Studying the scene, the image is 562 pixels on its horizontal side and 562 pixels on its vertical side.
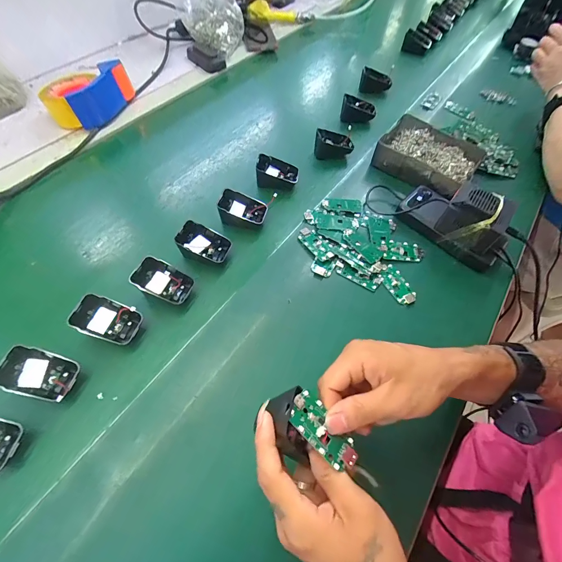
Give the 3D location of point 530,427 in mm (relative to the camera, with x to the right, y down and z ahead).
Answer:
(209, 123, 264)

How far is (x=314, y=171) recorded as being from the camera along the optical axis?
1.912 feet

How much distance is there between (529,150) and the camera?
61.1 cm

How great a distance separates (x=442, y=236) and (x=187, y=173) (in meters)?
0.422

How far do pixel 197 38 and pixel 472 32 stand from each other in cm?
99.4

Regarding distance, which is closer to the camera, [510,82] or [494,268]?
[494,268]

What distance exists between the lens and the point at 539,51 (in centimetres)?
64.9

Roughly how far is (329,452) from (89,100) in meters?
0.671

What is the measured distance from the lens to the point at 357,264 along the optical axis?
44.1cm

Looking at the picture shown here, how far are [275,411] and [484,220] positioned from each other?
0.365 m

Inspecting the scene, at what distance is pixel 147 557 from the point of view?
286mm

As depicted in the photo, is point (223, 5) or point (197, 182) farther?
point (223, 5)

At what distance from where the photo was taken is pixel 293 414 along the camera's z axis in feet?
0.790

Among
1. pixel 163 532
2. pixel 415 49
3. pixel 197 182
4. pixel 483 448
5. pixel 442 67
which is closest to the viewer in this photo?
pixel 163 532

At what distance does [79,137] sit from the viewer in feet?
1.916

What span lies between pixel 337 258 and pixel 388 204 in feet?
0.554

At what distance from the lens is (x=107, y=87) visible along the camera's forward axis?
0.601 metres

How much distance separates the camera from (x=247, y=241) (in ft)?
1.564

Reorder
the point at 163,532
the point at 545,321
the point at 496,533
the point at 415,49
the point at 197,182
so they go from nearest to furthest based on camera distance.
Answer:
1. the point at 163,532
2. the point at 496,533
3. the point at 197,182
4. the point at 545,321
5. the point at 415,49

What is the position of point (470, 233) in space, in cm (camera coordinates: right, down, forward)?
(25.5, -6.4, 43.0)

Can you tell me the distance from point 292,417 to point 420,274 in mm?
303

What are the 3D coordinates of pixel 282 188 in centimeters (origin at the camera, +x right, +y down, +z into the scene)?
(0.3, -15.1, 53.0)

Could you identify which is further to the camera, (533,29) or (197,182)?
(533,29)
